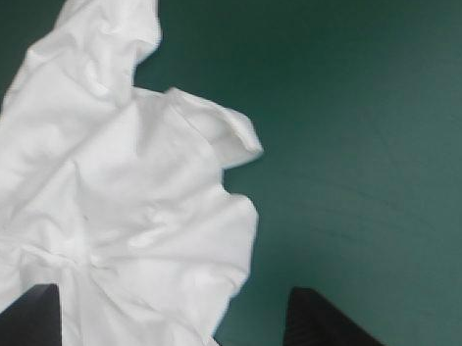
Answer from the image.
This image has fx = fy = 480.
Q1. Check whether the fabric at 93,195 sits less than 10 cm away from the jaw tips. Return a boolean.
A1. false

